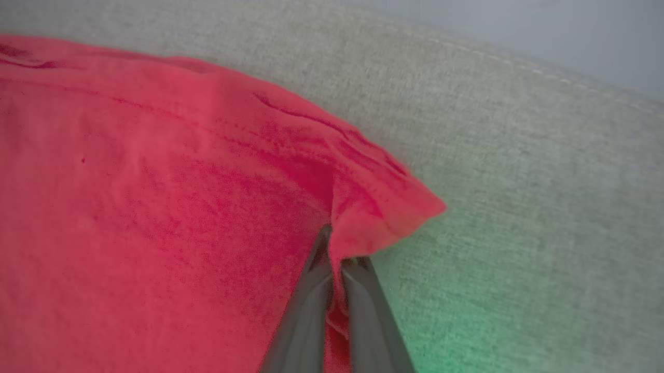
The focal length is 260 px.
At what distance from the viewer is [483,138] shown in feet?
0.383

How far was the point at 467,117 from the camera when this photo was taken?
0.119m

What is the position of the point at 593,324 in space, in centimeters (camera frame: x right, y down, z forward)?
(10.9, 5.7, 10.2)

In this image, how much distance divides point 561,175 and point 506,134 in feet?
0.094

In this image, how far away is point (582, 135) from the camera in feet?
0.370

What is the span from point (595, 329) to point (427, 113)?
0.115 m

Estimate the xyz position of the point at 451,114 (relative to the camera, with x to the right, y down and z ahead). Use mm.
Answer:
(55, -33, 119)

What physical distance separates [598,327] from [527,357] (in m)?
0.033

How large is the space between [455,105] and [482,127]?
16mm

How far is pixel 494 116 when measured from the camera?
118 millimetres

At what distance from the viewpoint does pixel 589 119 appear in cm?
11.3

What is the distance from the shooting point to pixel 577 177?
0.110 meters

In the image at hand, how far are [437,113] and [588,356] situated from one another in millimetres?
120

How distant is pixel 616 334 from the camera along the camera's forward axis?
0.100 m

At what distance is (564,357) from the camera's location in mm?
101

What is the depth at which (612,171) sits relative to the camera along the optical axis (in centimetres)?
11.0

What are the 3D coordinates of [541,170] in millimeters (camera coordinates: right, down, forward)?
(92, -7, 112)
